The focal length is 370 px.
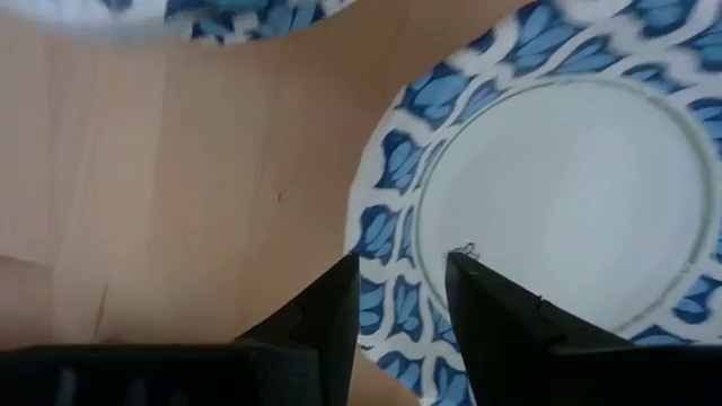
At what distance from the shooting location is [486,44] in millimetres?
105

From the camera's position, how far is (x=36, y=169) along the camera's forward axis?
0.161 meters

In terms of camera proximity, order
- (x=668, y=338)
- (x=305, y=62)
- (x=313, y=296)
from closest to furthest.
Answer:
(x=313, y=296) → (x=305, y=62) → (x=668, y=338)

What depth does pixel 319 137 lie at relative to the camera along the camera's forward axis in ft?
0.512

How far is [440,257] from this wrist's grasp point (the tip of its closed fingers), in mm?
67

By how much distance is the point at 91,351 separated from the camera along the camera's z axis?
0.115 feet

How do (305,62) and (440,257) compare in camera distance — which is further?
(440,257)

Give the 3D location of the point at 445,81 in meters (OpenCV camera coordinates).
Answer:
(0.024, -0.038, 0.110)

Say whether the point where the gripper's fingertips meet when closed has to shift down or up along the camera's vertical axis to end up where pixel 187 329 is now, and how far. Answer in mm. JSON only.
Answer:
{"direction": "down", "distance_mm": 45}

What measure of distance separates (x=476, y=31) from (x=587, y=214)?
9.7cm

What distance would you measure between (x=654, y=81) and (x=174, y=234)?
21.6cm

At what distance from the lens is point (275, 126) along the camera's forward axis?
155 mm

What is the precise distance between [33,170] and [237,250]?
0.314 feet

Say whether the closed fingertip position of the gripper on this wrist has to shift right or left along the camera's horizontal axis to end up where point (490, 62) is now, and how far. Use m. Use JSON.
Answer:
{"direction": "right", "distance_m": 0.029}

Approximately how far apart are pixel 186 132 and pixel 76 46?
0.052 m

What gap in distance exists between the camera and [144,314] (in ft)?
0.611

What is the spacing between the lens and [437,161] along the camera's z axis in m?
0.152

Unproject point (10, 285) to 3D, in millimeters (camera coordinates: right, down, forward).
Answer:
(-177, 39, 181)

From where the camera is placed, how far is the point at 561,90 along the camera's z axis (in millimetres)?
144

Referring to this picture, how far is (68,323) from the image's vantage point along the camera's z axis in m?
0.188

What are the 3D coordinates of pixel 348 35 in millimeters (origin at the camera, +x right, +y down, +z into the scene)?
(-6, -67, 143)

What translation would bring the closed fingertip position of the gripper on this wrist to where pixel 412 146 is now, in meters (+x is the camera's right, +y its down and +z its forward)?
(0.006, -0.039, 0.010)

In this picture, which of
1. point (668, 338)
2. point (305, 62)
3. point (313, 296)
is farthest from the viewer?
point (668, 338)

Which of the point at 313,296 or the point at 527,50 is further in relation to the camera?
the point at 527,50

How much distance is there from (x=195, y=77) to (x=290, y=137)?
0.147 ft

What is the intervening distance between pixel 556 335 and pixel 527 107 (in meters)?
0.112

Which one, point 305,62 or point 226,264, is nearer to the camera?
point 305,62
